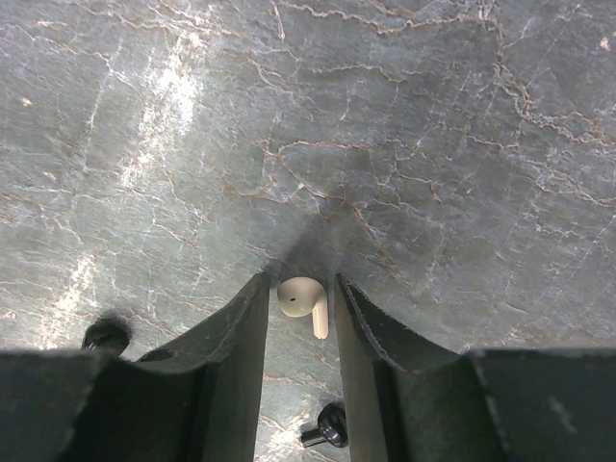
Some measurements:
From the fingertips, the distance to the cream earbud at x=302, y=295 comes to 0.5 centimeters.
